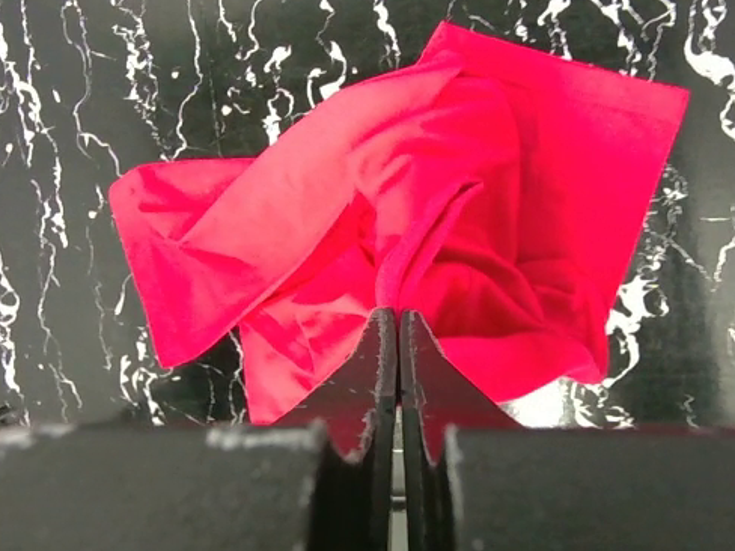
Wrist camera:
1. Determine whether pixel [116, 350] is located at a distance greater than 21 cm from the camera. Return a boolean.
true
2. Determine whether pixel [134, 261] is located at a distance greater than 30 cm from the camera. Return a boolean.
true
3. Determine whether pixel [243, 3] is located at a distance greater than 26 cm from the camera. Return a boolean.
true
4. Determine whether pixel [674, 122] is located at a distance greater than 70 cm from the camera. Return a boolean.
false
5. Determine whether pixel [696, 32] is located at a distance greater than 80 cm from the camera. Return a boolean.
false
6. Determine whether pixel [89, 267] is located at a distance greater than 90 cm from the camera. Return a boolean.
false
